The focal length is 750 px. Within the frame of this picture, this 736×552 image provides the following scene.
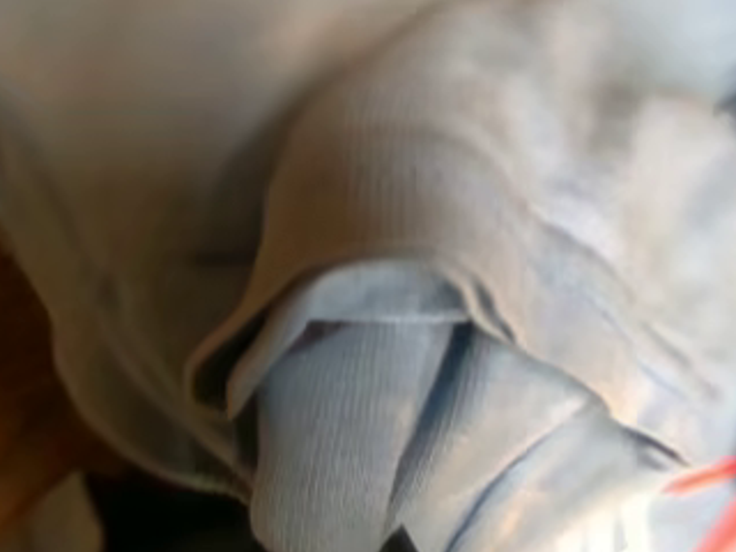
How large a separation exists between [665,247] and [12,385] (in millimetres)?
176

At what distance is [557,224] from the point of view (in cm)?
19.6

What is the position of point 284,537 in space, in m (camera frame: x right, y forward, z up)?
(-0.009, 0.082, -0.029)

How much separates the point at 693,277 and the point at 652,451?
51 mm

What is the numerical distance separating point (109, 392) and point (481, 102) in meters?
0.119

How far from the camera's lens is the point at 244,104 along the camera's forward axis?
0.593 ft

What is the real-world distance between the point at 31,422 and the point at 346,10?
132 mm

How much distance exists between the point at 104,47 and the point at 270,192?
0.051 meters

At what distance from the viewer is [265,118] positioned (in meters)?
0.182

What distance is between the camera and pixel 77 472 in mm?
194

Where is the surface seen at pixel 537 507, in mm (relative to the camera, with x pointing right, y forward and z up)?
(45, 202, -62)

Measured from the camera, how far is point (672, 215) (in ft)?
0.666

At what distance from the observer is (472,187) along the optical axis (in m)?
0.186

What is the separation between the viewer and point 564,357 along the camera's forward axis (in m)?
0.196

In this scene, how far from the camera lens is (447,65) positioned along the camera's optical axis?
185 millimetres

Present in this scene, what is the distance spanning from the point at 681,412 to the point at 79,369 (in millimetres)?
166

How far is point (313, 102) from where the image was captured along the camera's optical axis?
182 millimetres

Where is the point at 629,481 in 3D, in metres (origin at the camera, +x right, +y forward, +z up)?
(0.074, 0.213, -0.058)
